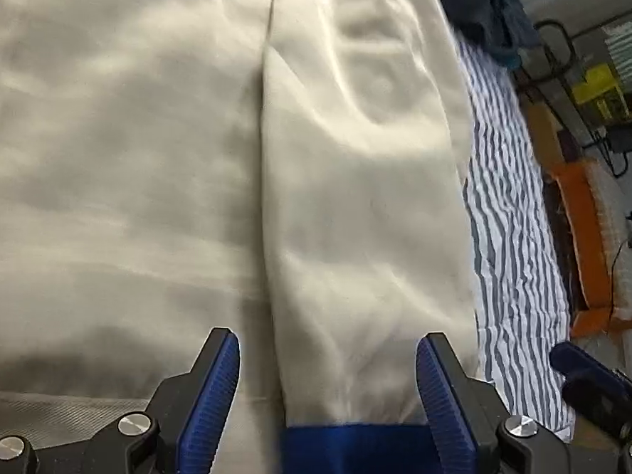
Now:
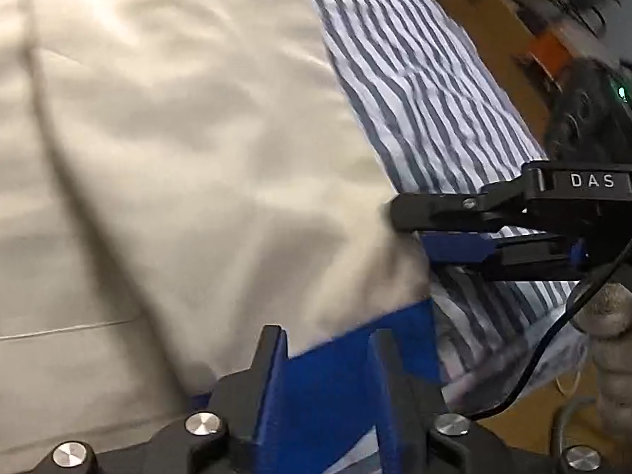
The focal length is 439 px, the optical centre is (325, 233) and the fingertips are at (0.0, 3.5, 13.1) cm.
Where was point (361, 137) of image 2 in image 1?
[472, 266]
